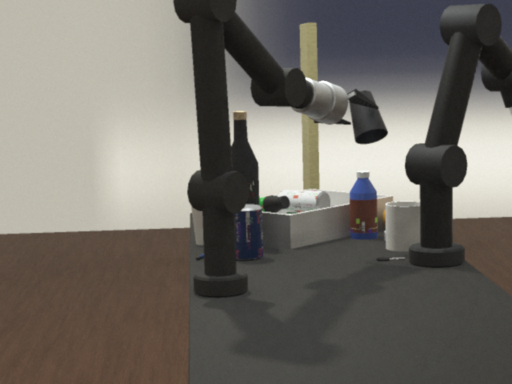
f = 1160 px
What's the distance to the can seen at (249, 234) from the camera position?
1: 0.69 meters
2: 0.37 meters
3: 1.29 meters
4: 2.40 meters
4
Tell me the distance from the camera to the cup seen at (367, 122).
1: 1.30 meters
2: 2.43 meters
2
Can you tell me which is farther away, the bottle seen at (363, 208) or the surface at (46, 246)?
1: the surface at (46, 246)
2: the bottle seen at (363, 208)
1
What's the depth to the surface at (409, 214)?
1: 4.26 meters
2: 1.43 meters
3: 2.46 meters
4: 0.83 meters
3
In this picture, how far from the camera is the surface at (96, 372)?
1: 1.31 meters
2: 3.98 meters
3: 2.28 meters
2
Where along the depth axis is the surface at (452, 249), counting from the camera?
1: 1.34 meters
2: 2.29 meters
2
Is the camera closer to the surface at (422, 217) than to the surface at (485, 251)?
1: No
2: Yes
2
